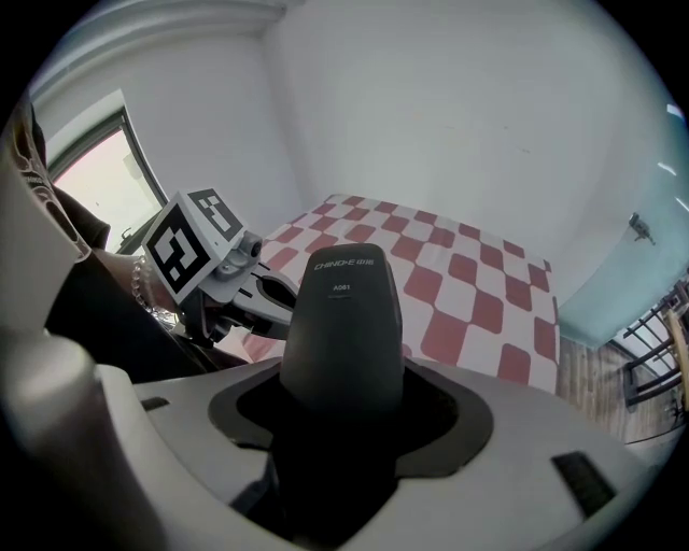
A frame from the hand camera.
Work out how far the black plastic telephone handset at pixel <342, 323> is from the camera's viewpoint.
The black plastic telephone handset at pixel <342, 323> sits about 8.9 cm away.
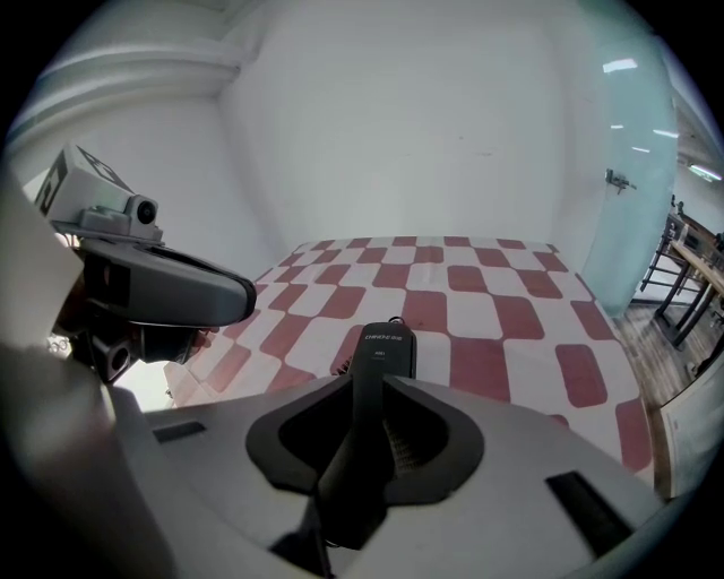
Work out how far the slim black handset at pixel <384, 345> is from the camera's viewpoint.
The slim black handset at pixel <384, 345> sits about 14.5 cm away.
